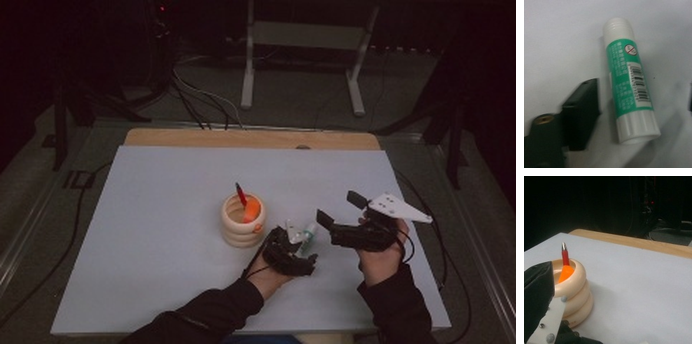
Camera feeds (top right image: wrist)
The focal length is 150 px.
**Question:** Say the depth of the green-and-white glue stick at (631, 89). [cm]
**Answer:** approx. 9.4 cm

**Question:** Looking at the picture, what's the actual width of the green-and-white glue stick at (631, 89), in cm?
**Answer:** approx. 2.3 cm

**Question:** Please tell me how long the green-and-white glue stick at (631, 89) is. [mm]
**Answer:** approx. 97 mm

